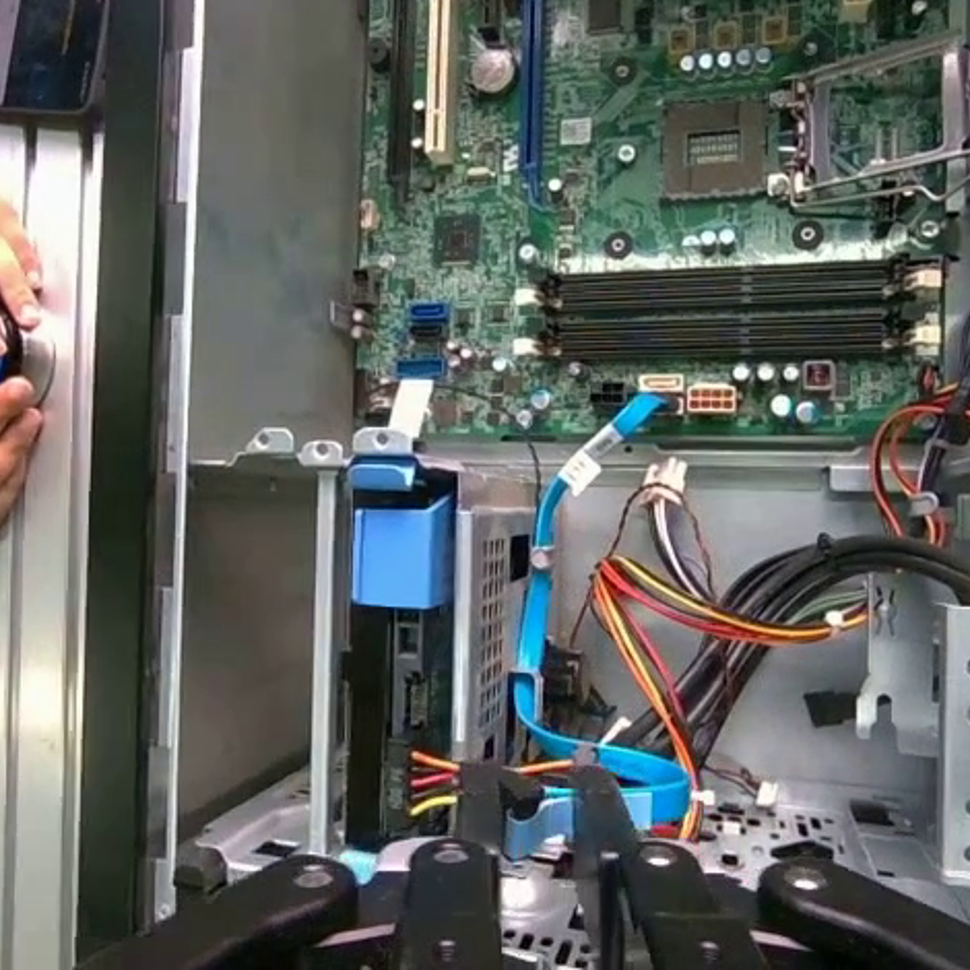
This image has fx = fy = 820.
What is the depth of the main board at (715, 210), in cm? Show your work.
Actual size ≈ 24.4 cm
Edges: (360, 210), (944, 210)
Apparent size = 944 - 360 = 584 px
Depth = focal length · actual size / apparent size = 820 · 24.4 / 584 = 34.3 cm
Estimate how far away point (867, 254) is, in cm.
31.9
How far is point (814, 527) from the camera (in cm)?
33.4
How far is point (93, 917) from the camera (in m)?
0.224
